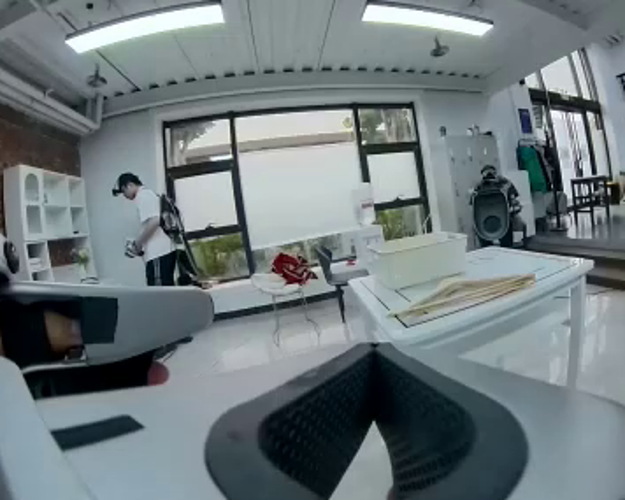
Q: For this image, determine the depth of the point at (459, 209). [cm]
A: 295.6
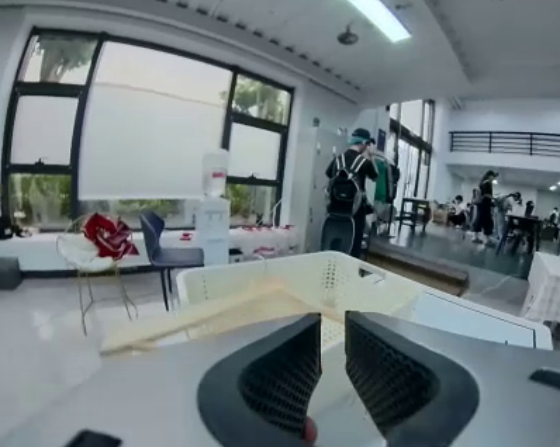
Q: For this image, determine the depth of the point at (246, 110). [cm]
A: 278.9
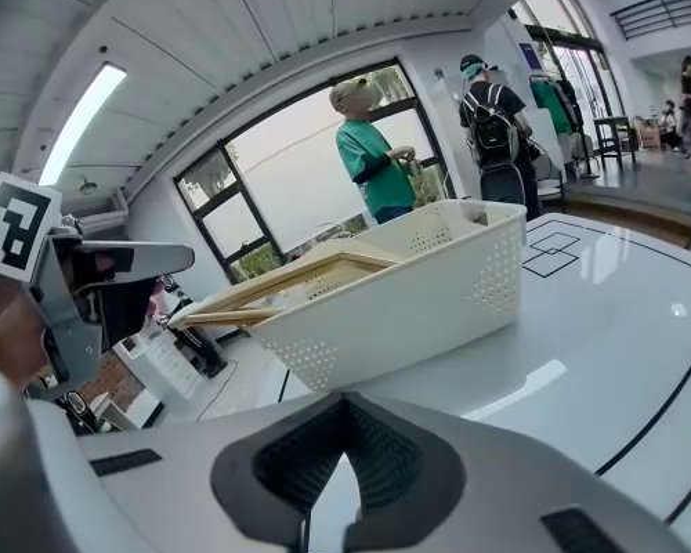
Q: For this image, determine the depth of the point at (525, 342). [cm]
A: 19.8
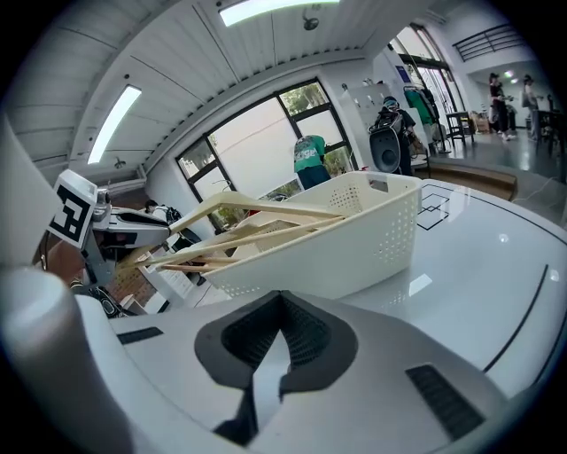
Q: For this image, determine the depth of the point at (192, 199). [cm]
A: 278.8
